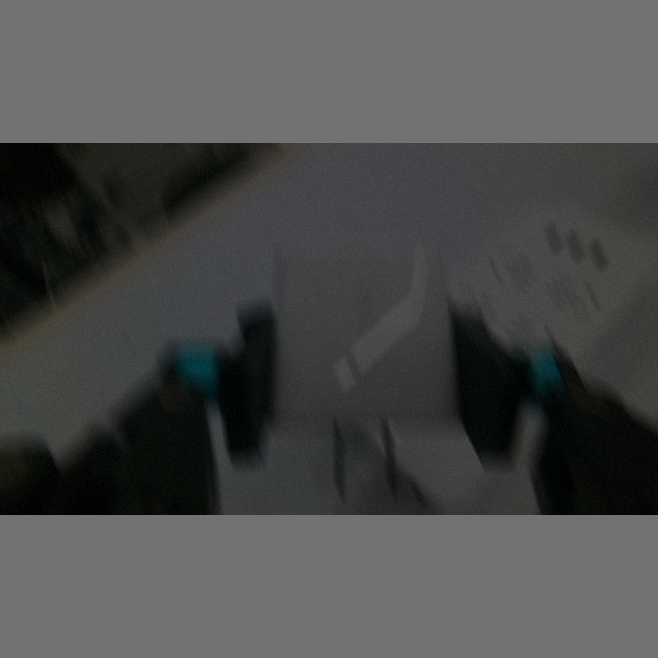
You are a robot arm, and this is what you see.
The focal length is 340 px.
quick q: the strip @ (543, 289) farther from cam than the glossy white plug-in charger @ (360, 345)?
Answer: Yes.
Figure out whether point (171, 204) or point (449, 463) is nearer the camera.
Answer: Point (449, 463).
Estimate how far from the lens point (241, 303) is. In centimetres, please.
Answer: 29.3 cm.
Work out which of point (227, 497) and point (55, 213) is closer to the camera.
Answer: Point (227, 497).
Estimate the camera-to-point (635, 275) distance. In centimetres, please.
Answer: 19.8 cm.
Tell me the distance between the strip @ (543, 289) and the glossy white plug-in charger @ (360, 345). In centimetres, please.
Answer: 18.3 cm.
